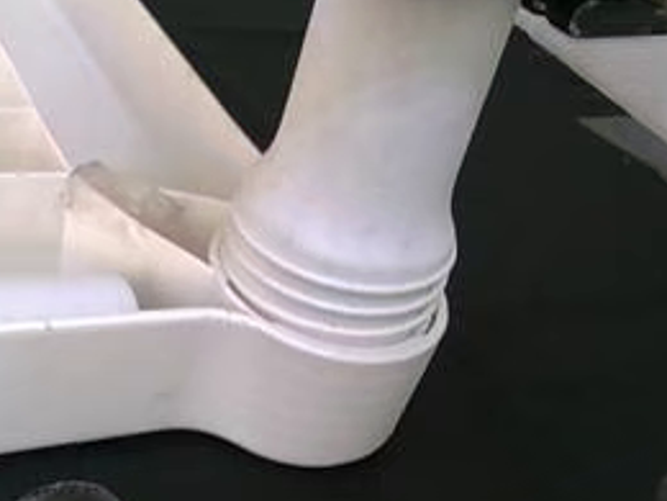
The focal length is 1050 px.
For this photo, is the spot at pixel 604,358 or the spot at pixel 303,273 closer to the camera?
The spot at pixel 303,273
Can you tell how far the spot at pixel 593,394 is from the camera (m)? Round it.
0.30 metres
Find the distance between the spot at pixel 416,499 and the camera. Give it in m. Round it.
0.25 metres
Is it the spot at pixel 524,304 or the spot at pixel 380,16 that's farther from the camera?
The spot at pixel 524,304
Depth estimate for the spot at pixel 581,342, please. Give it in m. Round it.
0.32 metres
